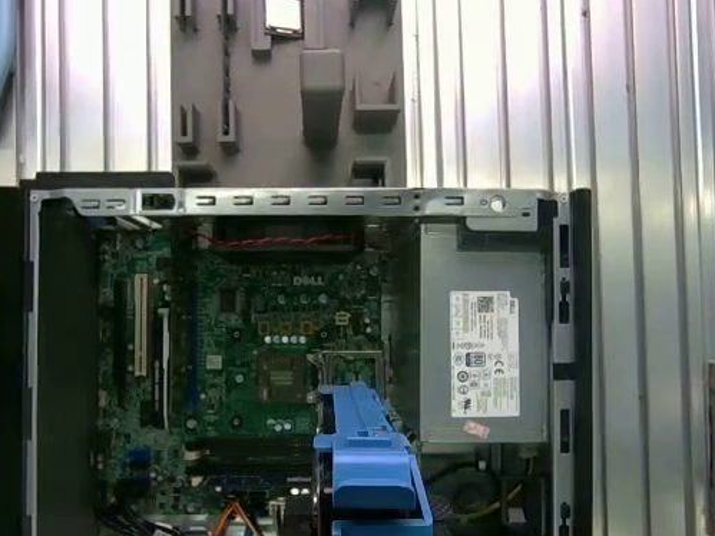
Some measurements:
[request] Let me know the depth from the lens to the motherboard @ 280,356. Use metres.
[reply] around 0.48 m
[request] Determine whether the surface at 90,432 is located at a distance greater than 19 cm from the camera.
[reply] yes
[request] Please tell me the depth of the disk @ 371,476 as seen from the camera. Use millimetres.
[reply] around 123 mm
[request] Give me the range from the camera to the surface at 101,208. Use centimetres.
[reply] around 33 cm
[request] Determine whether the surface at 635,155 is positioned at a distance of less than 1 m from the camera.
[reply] yes
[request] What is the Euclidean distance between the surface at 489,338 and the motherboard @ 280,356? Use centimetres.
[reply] around 20 cm
